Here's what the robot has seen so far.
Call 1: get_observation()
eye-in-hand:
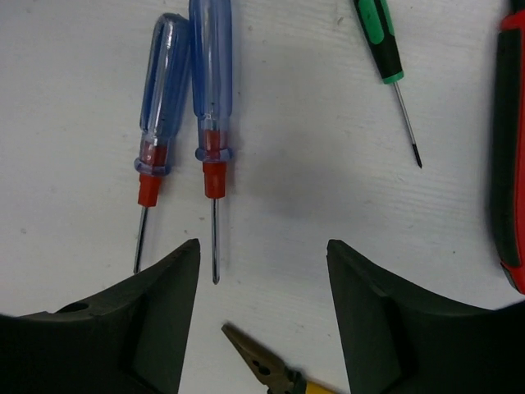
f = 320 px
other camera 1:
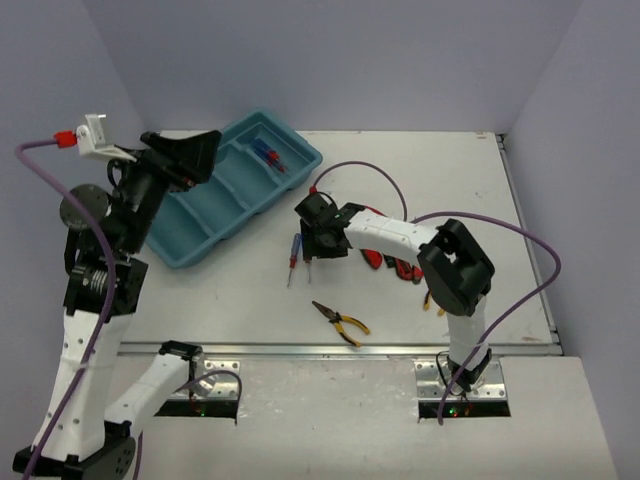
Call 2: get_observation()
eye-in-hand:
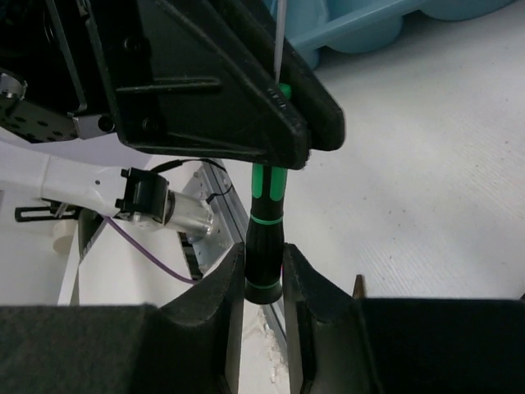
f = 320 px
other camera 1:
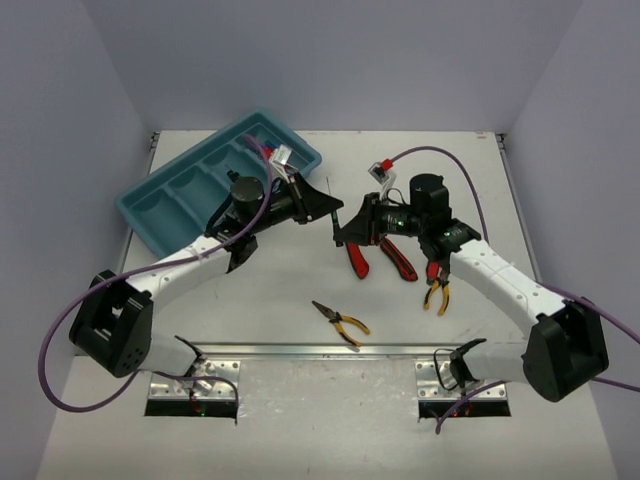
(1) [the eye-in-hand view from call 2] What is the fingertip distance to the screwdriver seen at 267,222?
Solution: 1.1 in
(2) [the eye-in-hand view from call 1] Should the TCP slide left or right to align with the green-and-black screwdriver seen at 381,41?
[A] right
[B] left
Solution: A
